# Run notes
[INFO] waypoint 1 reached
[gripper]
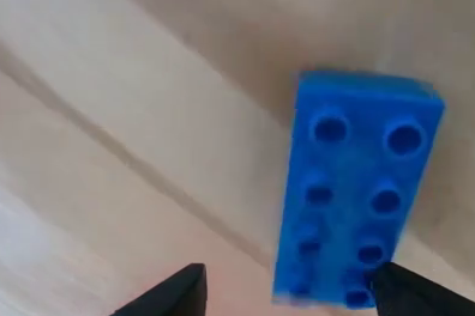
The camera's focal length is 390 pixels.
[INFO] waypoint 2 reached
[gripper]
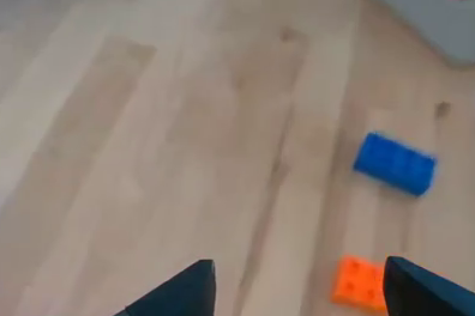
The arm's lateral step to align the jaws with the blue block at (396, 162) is 3.9 inches to the right.
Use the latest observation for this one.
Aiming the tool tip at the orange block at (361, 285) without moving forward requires 2.4 inches to the right and 3.5 inches down.
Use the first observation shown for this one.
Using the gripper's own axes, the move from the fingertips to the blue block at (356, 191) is 0.5 inches to the right, 1.1 inches up and 0.1 inches back.
